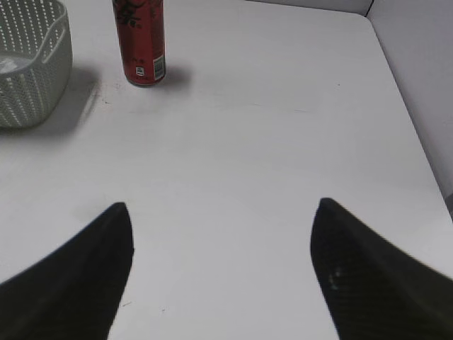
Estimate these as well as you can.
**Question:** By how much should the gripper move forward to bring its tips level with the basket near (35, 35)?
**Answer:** ~37.2cm

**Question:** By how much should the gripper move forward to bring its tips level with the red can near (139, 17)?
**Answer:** ~31.6cm

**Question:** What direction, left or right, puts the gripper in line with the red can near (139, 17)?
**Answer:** left

